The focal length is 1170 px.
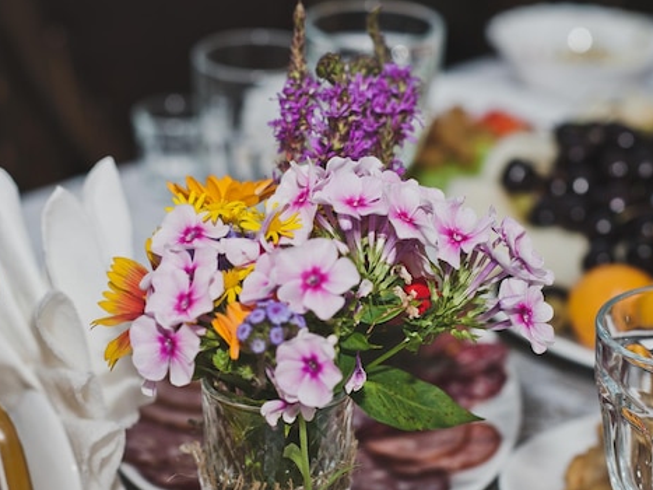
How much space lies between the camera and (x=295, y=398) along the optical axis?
0.50m

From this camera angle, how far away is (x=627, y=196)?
107 centimetres

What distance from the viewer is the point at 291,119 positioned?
1.91 ft

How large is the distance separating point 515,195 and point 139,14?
939 millimetres

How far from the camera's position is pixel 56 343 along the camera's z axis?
65 centimetres

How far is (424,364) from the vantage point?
34.9 inches

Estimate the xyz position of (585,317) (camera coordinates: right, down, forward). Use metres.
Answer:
(0.21, 0.06, 0.95)

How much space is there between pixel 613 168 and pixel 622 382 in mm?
499

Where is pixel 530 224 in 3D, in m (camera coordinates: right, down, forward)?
(0.19, -0.02, 1.09)

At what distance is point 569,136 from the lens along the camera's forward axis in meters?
1.13

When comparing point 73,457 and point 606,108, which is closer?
point 73,457

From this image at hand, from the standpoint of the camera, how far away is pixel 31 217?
1.14 metres

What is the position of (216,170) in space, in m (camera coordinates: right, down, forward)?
(-0.11, -0.08, 1.19)

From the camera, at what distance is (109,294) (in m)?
0.54

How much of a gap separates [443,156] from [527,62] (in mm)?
335

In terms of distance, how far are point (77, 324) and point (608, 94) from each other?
3.12ft

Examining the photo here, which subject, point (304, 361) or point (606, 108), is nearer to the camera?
point (304, 361)

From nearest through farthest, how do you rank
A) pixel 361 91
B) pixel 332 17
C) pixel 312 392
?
pixel 312 392 → pixel 361 91 → pixel 332 17

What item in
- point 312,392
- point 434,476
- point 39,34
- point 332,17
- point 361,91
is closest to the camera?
point 312,392

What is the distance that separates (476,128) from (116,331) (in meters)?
0.67

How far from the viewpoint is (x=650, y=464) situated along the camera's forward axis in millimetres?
622

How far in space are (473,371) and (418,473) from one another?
0.14 meters

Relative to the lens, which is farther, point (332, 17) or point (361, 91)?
point (332, 17)
